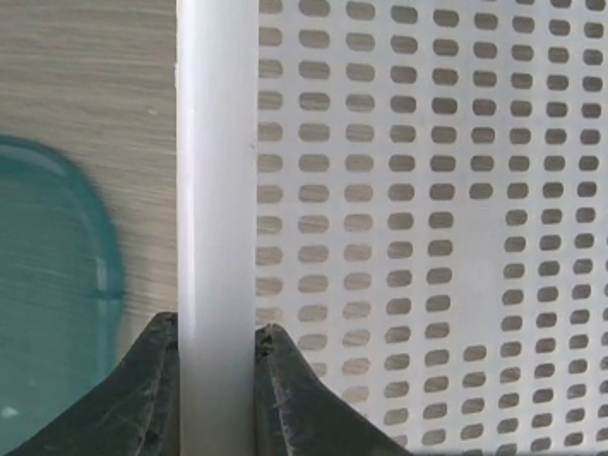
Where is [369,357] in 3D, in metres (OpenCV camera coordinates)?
(0.020, 0.041, 0.234)

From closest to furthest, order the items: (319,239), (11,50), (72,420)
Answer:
(72,420) < (319,239) < (11,50)

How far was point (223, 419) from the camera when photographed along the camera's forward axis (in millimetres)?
123

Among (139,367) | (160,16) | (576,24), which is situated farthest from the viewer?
(160,16)

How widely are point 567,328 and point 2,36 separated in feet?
1.077

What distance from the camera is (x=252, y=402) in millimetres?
126

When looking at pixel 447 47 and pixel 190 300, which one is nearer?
pixel 190 300

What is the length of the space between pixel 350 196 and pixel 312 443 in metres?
0.154

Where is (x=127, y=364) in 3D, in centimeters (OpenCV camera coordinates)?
(-2.8, 2.1, 11.4)

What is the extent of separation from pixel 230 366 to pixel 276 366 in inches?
0.55

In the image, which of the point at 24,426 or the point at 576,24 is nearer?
the point at 576,24

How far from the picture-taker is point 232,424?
124mm

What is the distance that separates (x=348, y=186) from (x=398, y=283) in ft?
0.118

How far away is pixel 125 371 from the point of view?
110 millimetres

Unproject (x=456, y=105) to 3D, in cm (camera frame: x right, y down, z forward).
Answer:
(5.1, -4.1, 25.6)

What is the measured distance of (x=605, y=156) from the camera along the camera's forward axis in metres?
0.289

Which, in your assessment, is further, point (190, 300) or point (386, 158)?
point (386, 158)

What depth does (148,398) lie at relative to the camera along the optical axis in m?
0.097

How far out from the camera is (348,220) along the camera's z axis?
0.763 feet

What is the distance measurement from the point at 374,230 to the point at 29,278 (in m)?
0.252

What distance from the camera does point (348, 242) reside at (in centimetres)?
23.2

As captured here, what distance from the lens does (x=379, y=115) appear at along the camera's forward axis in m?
0.240
